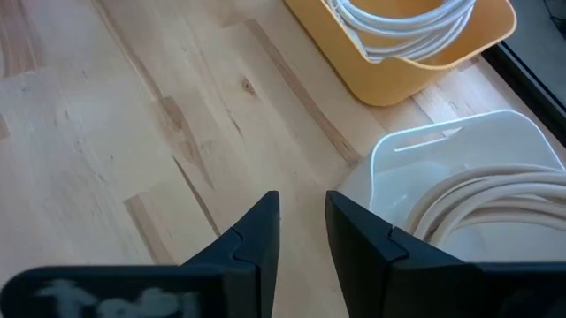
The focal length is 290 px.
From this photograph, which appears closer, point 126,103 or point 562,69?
point 126,103

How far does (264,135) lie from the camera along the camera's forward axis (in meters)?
0.24

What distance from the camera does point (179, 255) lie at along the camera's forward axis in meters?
0.20

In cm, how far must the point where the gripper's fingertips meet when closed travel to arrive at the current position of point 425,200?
11.5

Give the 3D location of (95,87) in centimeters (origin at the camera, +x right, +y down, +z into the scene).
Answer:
(-14.8, -5.5, 22.6)

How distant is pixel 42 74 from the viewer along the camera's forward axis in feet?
0.72

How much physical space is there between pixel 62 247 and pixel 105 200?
3.7 centimetres

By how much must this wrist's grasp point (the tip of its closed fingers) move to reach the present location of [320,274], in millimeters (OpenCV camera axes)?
(19, 69, 105)

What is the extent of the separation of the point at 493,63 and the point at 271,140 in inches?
11.35

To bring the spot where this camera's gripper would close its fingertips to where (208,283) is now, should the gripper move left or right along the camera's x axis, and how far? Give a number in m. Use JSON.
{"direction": "left", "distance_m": 0.019}

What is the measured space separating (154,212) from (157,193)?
1.3 cm

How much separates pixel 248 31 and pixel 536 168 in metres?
0.25

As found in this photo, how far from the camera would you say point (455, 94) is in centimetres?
30.6

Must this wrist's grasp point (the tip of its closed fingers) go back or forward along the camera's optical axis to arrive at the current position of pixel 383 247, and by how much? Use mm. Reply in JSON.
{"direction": "back", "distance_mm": 44}

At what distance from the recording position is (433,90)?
0.990ft

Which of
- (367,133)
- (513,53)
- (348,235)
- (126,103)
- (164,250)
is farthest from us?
(513,53)

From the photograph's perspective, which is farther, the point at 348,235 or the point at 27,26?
the point at 27,26

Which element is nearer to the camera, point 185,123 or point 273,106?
point 185,123

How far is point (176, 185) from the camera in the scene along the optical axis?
0.700 ft

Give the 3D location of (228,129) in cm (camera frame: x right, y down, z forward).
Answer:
(-4.4, -2.3, 23.8)

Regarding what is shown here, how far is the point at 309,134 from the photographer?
0.25 metres

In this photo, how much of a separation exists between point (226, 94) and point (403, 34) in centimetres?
15.8

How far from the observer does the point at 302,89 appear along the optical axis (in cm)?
26.7

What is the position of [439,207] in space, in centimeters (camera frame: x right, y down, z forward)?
(9.8, 3.1, 17.7)

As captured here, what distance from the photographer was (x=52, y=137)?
0.20 meters

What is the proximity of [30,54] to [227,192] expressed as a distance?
189 millimetres

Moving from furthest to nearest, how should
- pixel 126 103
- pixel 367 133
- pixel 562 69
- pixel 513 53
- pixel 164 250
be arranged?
pixel 562 69, pixel 513 53, pixel 367 133, pixel 126 103, pixel 164 250
